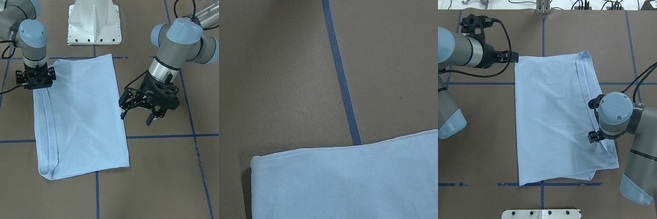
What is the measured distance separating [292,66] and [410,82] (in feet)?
0.512

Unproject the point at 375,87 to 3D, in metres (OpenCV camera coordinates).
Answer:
(0.057, -0.027, 0.432)

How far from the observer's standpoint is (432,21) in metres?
0.525

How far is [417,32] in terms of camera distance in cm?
50.3

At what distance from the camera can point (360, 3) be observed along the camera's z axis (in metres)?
0.487

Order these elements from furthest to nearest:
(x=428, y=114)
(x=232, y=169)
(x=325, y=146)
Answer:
1. (x=428, y=114)
2. (x=325, y=146)
3. (x=232, y=169)

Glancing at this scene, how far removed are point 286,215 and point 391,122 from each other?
0.169 meters

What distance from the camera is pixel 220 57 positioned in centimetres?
37.3

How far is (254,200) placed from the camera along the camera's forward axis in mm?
318

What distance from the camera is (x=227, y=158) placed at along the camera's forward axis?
32.8cm

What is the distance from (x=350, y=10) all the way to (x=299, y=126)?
193 millimetres

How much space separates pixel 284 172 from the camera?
33.8 centimetres

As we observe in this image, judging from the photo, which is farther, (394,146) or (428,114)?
(428,114)

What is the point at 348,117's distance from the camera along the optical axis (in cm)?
40.0

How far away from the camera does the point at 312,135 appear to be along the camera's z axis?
0.373 m

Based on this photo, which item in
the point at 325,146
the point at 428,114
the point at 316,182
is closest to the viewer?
the point at 316,182

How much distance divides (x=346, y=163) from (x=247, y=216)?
11.5 cm

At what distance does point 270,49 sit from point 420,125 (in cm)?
19.8

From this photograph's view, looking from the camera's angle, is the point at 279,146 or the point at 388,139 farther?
the point at 388,139

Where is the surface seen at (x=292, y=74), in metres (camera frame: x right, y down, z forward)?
(-0.041, -0.040, 0.397)

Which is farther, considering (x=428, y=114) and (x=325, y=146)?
(x=428, y=114)

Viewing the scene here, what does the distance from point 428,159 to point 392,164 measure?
0.048 m

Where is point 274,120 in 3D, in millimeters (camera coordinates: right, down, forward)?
(-56, 11, 364)
